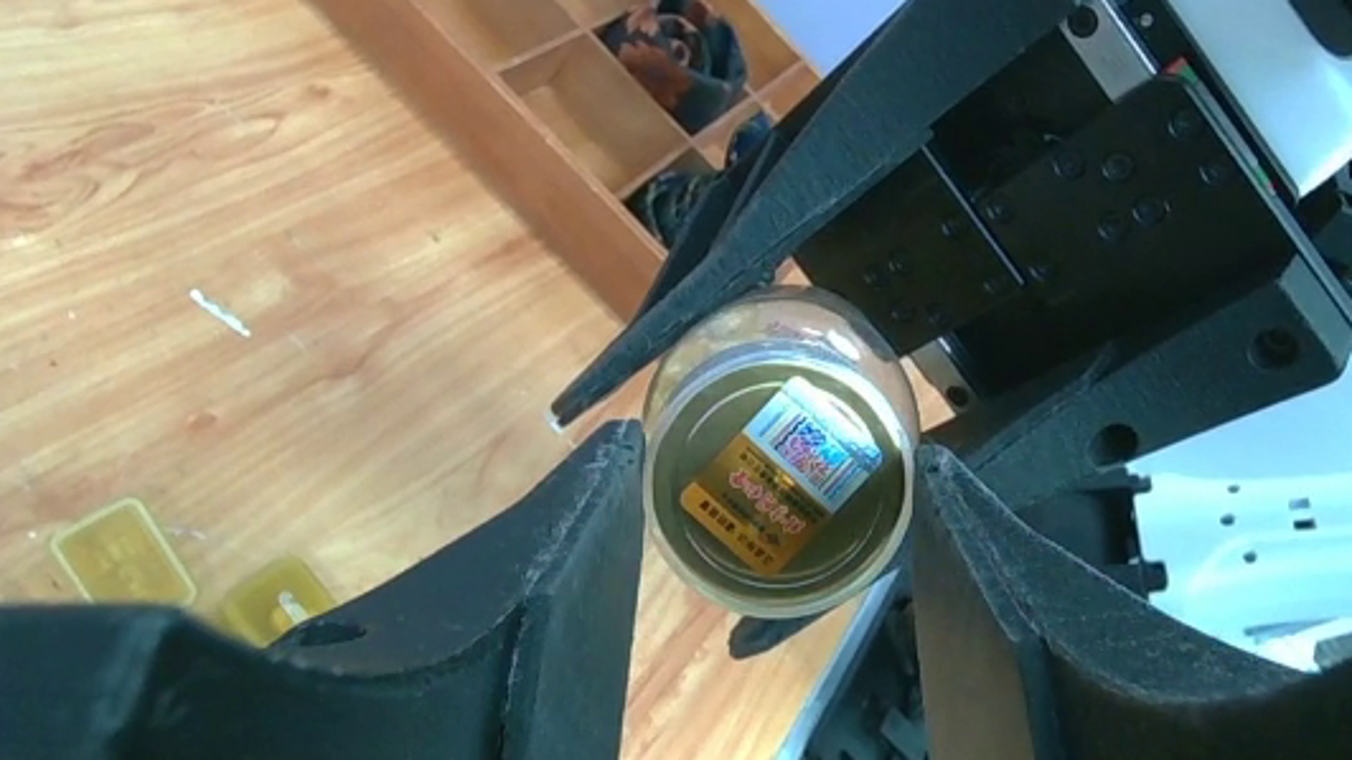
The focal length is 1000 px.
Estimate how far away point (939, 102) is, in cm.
17.6
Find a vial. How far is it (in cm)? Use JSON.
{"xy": [784, 405], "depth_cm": 14.1}
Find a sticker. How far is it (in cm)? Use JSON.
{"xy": [801, 456], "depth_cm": 14.1}
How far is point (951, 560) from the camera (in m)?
0.11
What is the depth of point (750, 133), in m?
0.52
